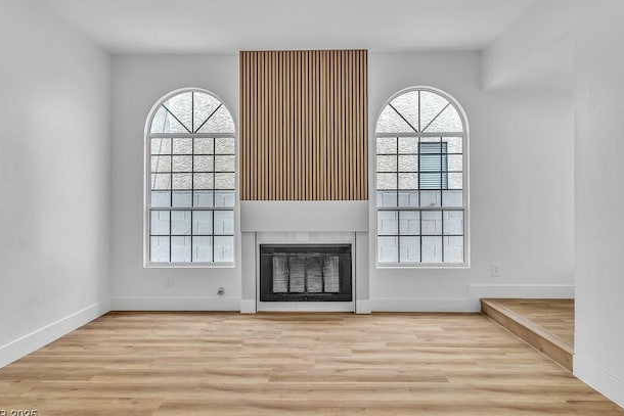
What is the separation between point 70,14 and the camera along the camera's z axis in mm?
4214

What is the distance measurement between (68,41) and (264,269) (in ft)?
10.1

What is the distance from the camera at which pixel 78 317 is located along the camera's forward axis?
15.1ft

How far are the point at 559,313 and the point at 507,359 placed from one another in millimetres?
1288

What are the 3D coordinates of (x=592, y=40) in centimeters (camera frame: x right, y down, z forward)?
(186, -111, 310)

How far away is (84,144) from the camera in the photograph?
4741mm

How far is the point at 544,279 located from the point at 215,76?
175 inches

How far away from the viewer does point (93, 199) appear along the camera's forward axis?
495 centimetres

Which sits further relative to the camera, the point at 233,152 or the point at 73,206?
the point at 233,152

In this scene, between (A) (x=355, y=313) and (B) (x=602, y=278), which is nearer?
(B) (x=602, y=278)

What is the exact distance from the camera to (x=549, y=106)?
17.3ft

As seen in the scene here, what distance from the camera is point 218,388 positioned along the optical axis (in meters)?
3.04

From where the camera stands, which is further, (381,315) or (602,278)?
(381,315)

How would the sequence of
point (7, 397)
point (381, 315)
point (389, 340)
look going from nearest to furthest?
point (7, 397) → point (389, 340) → point (381, 315)

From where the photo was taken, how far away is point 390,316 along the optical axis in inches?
201

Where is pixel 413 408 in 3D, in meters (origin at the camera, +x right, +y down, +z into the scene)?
(0.60, 1.19, 2.75)

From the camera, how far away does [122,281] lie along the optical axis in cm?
535

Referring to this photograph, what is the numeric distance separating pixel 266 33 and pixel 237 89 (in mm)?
869

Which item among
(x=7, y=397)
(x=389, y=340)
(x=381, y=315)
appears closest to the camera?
(x=7, y=397)

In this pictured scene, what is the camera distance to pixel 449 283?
209 inches

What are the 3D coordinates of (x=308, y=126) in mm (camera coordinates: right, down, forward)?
(-42, -944, 5342)

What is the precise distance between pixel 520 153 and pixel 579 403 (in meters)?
3.15

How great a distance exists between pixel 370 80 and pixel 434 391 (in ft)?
11.7
